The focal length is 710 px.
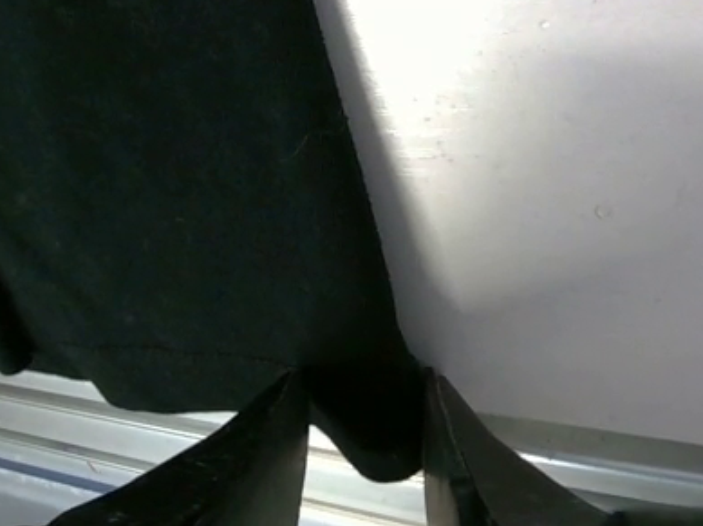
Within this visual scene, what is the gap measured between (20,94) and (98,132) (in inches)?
0.64

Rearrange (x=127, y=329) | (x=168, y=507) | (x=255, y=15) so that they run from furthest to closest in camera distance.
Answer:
(x=127, y=329), (x=255, y=15), (x=168, y=507)

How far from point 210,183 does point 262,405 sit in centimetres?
4.1

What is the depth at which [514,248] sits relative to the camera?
115 mm

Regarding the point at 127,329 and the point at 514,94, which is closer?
the point at 514,94

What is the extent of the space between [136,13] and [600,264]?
3.21 inches

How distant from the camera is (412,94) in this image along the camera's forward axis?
0.344 ft

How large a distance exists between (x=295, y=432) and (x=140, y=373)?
6.4cm

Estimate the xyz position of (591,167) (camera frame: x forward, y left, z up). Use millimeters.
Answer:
(100, -34, 14)

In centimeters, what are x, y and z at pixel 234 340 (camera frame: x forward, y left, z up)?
(15.6, 2.6, -1.7)

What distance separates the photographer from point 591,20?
3.43 inches

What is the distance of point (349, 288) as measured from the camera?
5.10 inches

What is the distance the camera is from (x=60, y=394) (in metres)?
0.225

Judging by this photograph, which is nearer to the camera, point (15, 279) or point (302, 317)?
point (302, 317)

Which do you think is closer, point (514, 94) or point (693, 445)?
point (514, 94)

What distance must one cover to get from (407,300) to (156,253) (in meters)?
0.054

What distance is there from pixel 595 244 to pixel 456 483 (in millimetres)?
44

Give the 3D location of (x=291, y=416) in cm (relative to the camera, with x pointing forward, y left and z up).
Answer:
(12.7, 1.1, -2.8)

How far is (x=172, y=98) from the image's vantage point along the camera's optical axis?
0.396 ft

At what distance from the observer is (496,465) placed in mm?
94

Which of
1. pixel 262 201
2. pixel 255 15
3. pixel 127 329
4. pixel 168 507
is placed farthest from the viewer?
pixel 127 329

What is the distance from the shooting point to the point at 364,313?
5.23 inches

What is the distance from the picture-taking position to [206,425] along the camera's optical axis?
199mm
